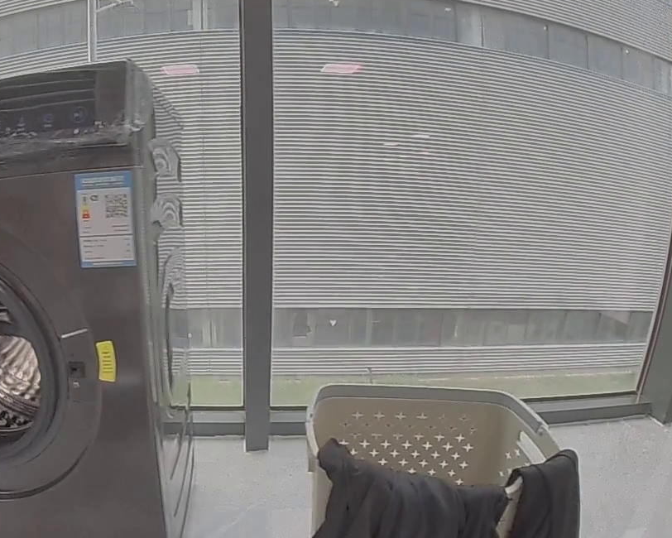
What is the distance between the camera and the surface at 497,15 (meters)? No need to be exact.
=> 1.15
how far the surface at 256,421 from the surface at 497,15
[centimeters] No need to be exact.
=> 130
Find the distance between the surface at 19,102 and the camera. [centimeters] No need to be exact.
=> 39
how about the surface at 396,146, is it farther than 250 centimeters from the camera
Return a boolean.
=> False
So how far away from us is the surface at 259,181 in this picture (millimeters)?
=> 958
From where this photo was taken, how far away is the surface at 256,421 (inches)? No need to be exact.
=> 42
